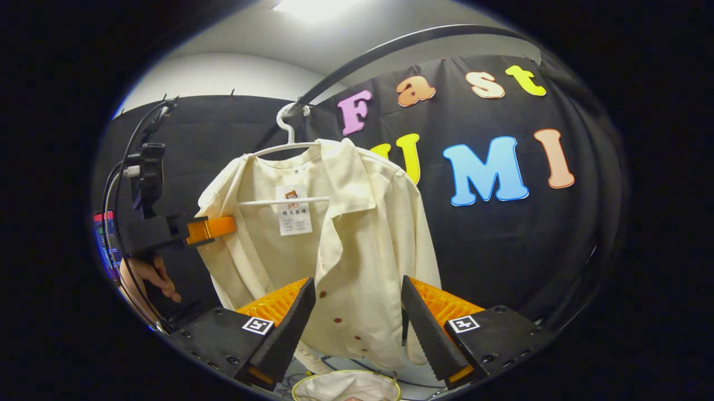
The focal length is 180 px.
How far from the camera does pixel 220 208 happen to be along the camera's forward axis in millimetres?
209

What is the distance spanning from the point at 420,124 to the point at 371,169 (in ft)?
2.262

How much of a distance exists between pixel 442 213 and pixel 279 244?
665 mm

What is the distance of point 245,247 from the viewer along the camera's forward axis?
234 mm

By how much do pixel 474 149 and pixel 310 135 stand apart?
106.1 centimetres

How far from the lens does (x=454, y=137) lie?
0.659 meters

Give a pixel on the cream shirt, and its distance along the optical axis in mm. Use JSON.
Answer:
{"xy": [357, 234], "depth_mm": 246}

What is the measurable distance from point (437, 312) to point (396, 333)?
0.272m

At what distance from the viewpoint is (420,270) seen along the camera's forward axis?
0.261m

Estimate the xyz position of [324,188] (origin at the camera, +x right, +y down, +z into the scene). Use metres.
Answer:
(-0.054, -0.029, 0.278)

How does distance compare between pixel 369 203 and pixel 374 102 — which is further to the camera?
pixel 374 102

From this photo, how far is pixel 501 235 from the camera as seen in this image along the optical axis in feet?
1.784

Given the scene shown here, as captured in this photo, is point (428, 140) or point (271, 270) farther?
point (428, 140)

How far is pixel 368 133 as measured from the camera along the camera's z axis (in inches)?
36.70

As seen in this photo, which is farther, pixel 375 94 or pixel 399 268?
pixel 375 94

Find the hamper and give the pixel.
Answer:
[346, 384]

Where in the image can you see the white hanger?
(290, 142)

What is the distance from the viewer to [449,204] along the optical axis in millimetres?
690

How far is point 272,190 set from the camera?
10.88 inches

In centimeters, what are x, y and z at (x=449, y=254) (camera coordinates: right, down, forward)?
(39.9, 24.7, 68.3)
